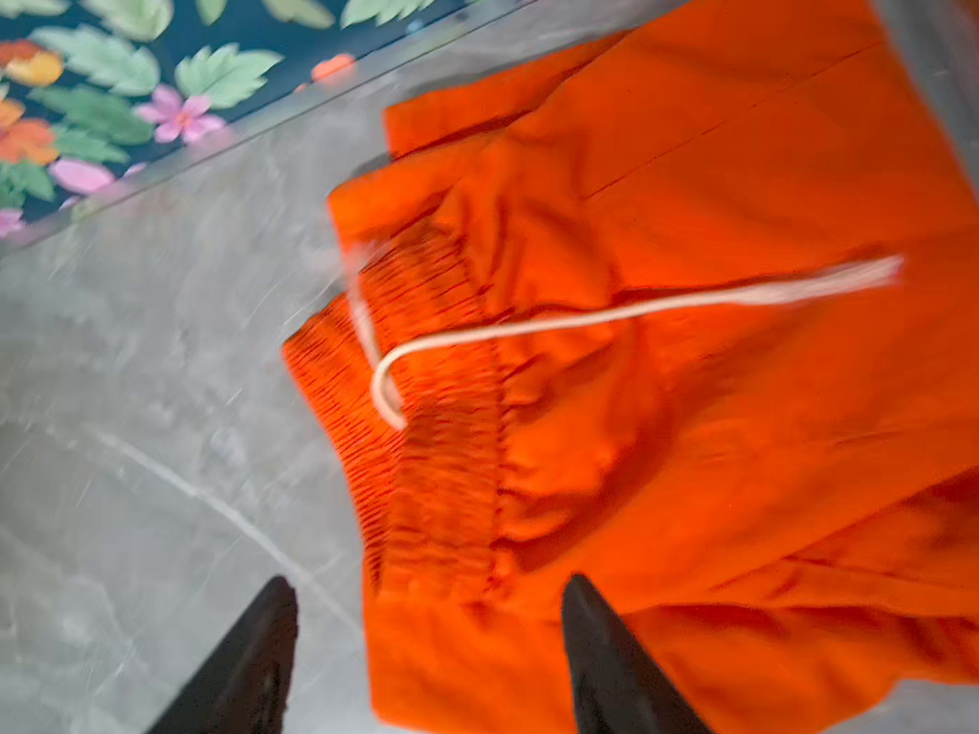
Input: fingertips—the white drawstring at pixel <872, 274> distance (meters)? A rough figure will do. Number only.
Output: 0.21
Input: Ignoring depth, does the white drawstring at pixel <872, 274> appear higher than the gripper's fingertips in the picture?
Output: yes
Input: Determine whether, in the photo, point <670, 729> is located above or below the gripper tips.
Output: below
